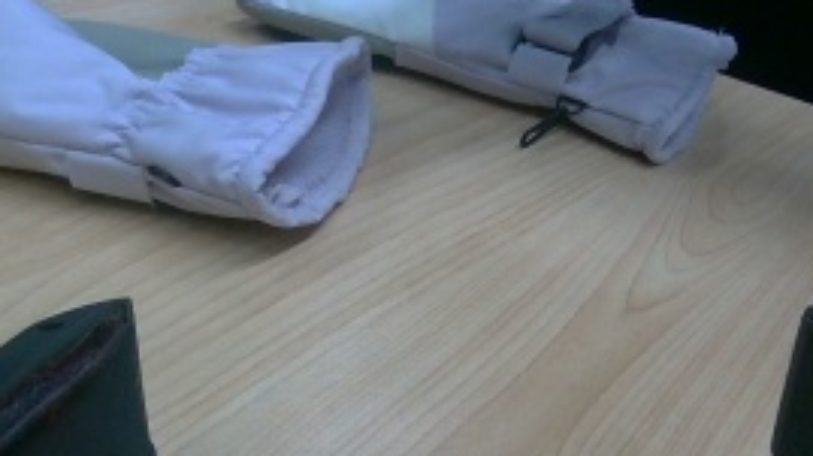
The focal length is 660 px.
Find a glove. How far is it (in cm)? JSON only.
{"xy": [618, 70], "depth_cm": 27.6}
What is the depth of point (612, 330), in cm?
19.7
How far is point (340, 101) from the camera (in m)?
0.237
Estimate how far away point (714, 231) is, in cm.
24.6
